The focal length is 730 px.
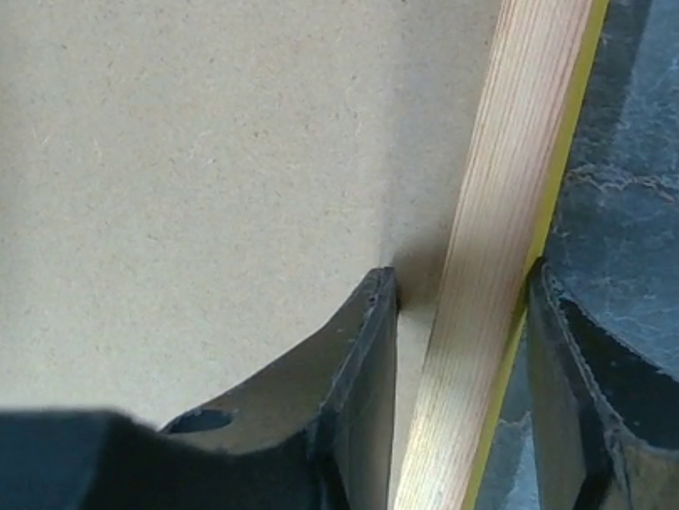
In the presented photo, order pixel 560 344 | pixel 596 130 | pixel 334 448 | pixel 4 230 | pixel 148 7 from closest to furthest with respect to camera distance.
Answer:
pixel 334 448 → pixel 560 344 → pixel 596 130 → pixel 148 7 → pixel 4 230

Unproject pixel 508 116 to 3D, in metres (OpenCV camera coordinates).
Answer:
(0.031, -0.025, 0.129)

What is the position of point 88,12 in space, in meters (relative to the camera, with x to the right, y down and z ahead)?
(-0.055, -0.054, 0.169)

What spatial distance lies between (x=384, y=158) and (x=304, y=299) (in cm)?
4.0

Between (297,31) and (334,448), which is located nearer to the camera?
(334,448)

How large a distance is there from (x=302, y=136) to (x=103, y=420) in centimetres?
12.3

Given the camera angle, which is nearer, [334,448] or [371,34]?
[334,448]

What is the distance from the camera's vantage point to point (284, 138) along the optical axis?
158mm

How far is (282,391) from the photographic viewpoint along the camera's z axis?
0.286 feet

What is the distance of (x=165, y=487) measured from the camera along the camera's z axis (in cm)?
4.2

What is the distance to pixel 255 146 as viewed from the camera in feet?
0.53

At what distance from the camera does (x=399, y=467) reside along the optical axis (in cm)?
17.4

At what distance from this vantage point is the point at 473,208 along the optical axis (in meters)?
0.14

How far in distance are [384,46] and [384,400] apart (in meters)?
0.07

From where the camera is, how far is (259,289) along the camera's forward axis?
0.17 m

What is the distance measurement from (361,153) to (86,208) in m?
0.08

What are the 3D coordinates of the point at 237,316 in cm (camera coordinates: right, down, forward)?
(-2.3, 1.4, 18.1)

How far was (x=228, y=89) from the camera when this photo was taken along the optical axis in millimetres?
160

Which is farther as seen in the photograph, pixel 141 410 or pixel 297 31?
pixel 141 410

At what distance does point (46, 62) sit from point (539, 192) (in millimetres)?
120

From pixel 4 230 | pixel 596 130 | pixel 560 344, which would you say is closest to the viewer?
pixel 560 344

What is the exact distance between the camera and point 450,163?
0.473ft

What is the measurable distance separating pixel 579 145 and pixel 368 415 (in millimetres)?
74
